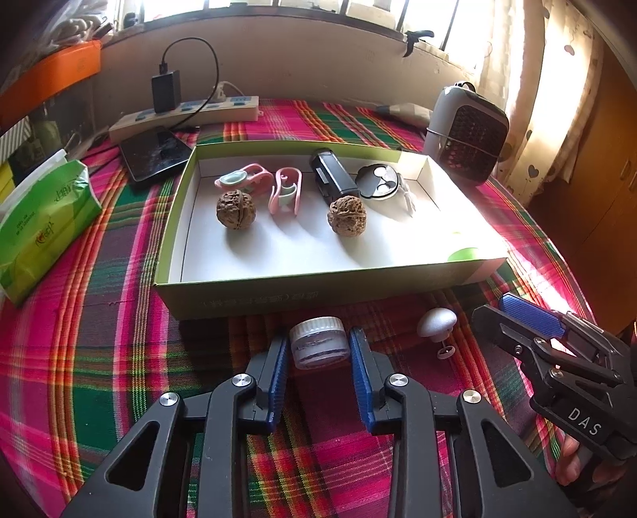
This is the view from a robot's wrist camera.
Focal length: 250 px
(1) Looking at this photo, what's the depth of the green-rimmed box at (x=318, y=293)?
1) 12 centimeters
2) 1 centimeter
3) 6 centimeters
4) 3 centimeters
Solution: 1)
(2) The small white-lidded jar at (x=318, y=341) is how far from the camera?
1) 5 centimeters
2) 11 centimeters
Solution: 2)
(3) Before the grasp: does the small white-lidded jar at (x=318, y=341) fit within a 4 centimeters grip aperture?
1) Yes
2) No
Solution: 1)
(4) How far do you reckon the green-rimmed box at (x=318, y=293) is from the small white-lidded jar at (x=318, y=341)?
1) 6 centimeters
2) 3 centimeters
3) 1 centimeter
Solution: 2)
